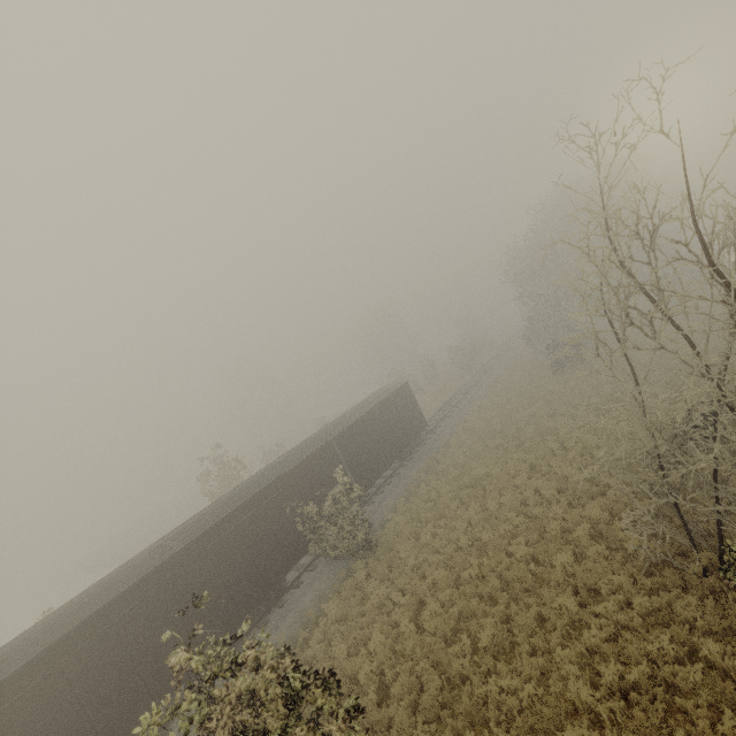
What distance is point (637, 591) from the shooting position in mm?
9648

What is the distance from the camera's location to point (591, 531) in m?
12.4

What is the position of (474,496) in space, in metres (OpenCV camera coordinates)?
(5.11, 6.16, 17.67)

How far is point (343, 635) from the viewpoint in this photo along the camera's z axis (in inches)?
526

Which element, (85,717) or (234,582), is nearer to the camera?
(85,717)

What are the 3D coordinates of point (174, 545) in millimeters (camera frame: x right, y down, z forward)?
(-6956, 6378, 13211)

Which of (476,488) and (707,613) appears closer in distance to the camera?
(707,613)

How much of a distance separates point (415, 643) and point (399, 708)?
1.90m

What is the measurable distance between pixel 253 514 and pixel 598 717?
485 inches

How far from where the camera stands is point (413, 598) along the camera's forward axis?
12852 millimetres

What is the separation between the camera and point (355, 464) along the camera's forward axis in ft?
67.6

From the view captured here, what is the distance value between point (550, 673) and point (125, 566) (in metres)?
13.6

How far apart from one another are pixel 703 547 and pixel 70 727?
17164 millimetres

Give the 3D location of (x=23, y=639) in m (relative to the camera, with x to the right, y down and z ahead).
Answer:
(-9.81, 7.74, 10.48)

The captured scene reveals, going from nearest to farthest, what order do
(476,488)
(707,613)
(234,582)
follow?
(707,613) → (234,582) → (476,488)

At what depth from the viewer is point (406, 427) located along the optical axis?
25.3m

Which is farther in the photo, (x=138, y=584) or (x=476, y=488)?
(x=476, y=488)

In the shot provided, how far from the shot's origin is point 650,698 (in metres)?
7.46

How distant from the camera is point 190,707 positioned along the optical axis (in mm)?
4934

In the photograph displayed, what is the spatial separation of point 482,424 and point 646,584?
1651 centimetres

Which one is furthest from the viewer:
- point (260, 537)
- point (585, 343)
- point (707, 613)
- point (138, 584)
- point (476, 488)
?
point (585, 343)
